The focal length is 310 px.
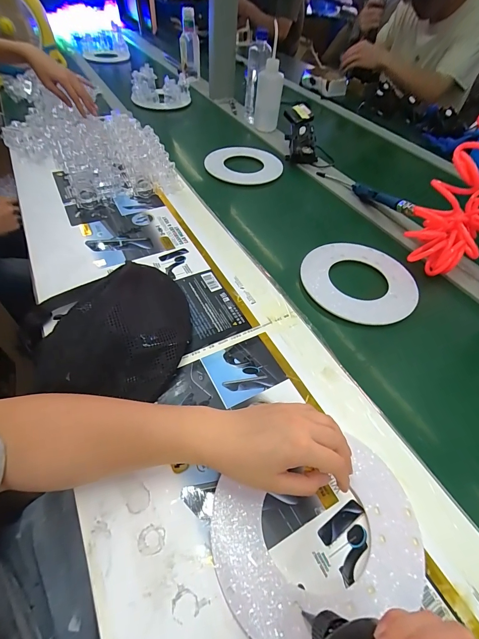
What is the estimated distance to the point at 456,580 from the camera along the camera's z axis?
0.280 metres

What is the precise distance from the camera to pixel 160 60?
1.799 meters

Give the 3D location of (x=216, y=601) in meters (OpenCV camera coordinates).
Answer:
(-0.020, 0.237, 0.263)

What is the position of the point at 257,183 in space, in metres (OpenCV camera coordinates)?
(0.043, -0.326, 0.749)

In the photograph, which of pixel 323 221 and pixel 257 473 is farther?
pixel 323 221

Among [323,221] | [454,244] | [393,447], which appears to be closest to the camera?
[393,447]

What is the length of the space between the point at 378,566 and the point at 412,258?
470 millimetres

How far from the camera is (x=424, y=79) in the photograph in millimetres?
1220

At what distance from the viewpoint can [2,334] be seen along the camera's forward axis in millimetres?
566

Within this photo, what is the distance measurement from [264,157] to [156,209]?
35.8 cm

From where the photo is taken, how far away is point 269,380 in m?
0.403

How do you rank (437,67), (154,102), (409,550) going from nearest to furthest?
1. (409,550)
2. (154,102)
3. (437,67)

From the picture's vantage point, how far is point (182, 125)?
108.0cm

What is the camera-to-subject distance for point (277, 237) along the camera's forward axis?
0.782m

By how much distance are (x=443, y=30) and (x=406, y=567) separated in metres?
1.760

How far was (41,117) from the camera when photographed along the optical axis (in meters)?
0.801

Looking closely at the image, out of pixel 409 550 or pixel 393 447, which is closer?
pixel 409 550

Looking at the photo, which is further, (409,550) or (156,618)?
(409,550)

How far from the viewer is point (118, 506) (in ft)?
0.994

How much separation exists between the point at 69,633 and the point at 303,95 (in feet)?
5.248

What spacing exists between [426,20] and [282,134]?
0.877 meters

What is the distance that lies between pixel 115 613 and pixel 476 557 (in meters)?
0.329

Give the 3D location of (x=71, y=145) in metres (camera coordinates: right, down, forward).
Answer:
(-0.328, -0.339, 0.609)
